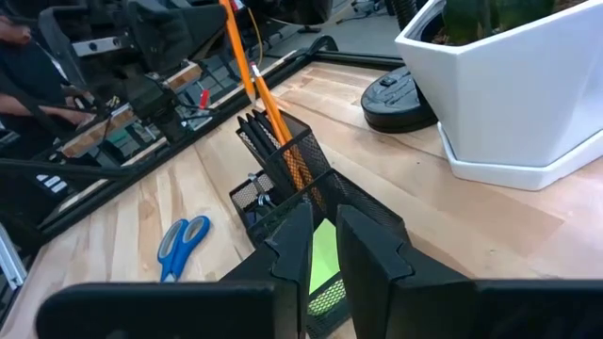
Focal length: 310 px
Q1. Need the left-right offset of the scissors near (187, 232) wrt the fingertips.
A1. left by 16.5 centimeters

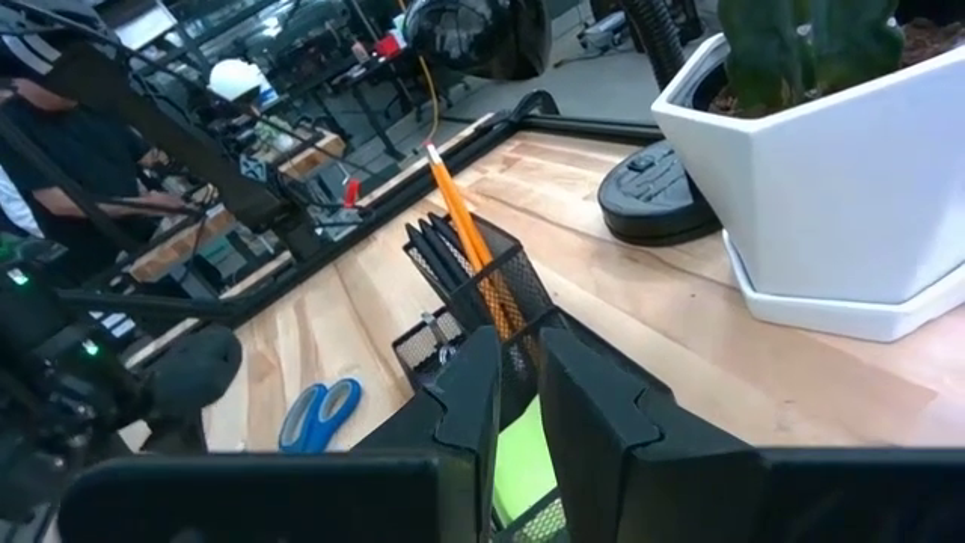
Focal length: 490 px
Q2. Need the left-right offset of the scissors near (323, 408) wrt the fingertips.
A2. left by 14.6 centimeters

